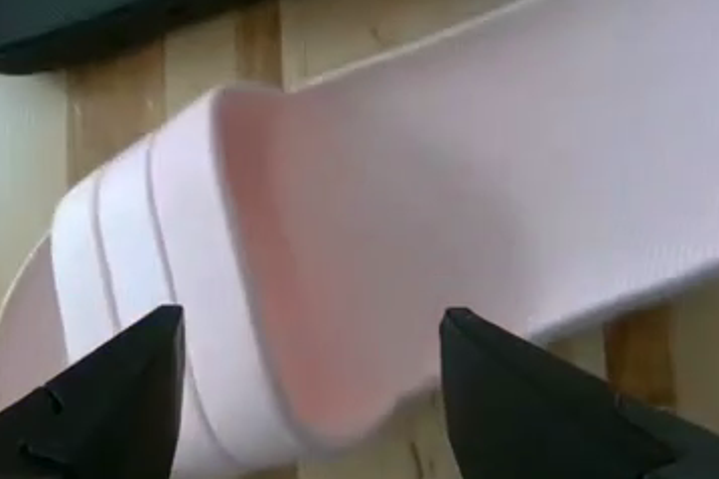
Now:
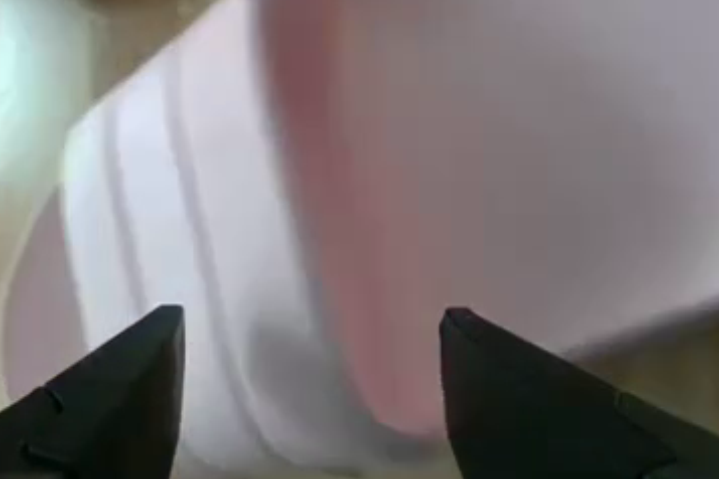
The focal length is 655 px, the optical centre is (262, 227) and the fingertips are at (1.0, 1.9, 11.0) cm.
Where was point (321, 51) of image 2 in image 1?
[261, 144]
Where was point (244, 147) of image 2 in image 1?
[206, 218]
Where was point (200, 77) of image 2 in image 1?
[170, 158]
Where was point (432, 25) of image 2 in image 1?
[346, 125]
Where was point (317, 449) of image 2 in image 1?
[266, 454]
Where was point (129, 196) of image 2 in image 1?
[110, 253]
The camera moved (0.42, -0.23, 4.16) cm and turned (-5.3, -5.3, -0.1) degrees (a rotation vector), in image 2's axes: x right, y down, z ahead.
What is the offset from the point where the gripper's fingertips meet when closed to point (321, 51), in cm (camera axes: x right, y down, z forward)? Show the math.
Match in image 1: (261, 144)
Lens distortion: small
Corrected for the turn = (261, 144) rotated by (5.3, 5.3, 0.1) degrees = (322, 81)
Disparity in y = 81 - 51 = 30 px
Pixels from centre = 81 - 227 = -146 px
Depth = (focal length × move down - pixels from centre × move ahead) / disparity = (655 × (-0.23) - (-146) × 4.16) / 30 = (-150.65 - (-607.36)) / 30 = 456.71 / 30 = 15.2 cm
Right of the camera = (x - centre x) × depth / focal length = (321 - 262) × 15.2 / 655 = 1.4 cm
Down from the camera = (y - centre y) × depth / focal length = (51 - 227) × 15.2 / 655 = -4.1 cm
Offset = (right, down, depth) - fingertips = (1.4, -4.1, 15.2) - (1.0, 1.9, 11.0) = (0.4, -6.0, 4.2) cm
Would closing now pinch that exact spot? no
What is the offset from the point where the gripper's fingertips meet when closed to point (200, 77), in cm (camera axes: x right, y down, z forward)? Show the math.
Match in image 1: (170, 158)
Lens distortion: small
Corrected for the turn = (170, 158) rotated by (5.3, 5.3, 0.1) degrees = (231, 97)
Disparity in x = 231 - 200 = 31 px
Pixels from centre = 231 - 262 = -31 px
Depth = (focal length × move right - pixels from centre × move ahead) / disparity = (655 × 0.42 - (-31) × 4.16) / 31 = (275.1 - (-128.96)) / 31 = 404.06 / 31 = 13.0 cm
Right of the camera = (x - centre x) × depth / focal length = (200 - 262) × 13.0 / 655 = -1.2 cm
Down from the camera = (y - centre y) × depth / focal length = (77 - 227) × 13.0 / 655 = -3.0 cm
Offset = (right, down, depth) - fingertips = (-1.2, -3.0, 13.0) - (1.0, 1.9, 11.0) = (-2.2, -4.9, 2.0) cm
Would closing now pinch that exact spot? no
